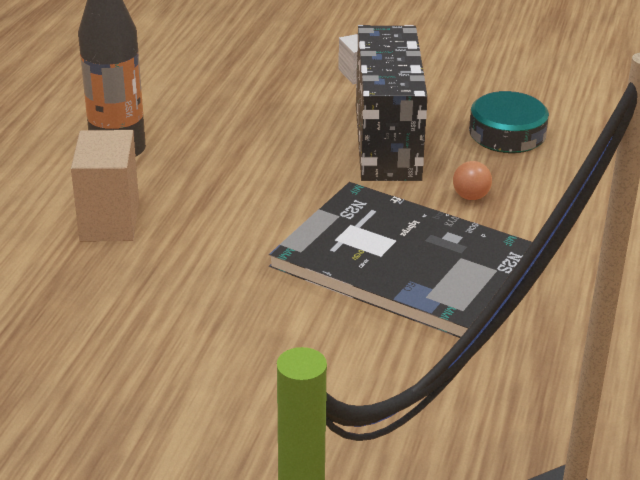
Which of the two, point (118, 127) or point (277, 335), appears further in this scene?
point (118, 127)

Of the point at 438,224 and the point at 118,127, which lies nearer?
the point at 438,224

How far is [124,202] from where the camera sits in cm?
123.6

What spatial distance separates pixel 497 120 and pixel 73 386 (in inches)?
22.11

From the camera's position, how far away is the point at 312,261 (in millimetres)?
1212

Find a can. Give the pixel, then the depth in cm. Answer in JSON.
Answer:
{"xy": [508, 122], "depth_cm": 139.0}

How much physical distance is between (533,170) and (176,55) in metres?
0.48

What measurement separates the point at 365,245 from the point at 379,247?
14 millimetres

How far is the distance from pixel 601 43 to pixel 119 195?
70.3cm

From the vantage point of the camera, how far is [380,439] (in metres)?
1.04

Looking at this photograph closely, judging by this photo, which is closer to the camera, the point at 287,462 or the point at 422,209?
the point at 287,462

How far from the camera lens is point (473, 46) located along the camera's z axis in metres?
1.62

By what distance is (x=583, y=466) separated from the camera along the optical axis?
3.037ft

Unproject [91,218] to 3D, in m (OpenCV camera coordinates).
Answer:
(-0.220, -0.021, 1.245)

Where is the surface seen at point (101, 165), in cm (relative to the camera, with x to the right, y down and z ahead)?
(-20.5, -7.0, 121.6)

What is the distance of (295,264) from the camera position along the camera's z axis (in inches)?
47.58

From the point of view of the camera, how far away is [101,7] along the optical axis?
1296 mm

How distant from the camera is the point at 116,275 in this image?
1216 mm
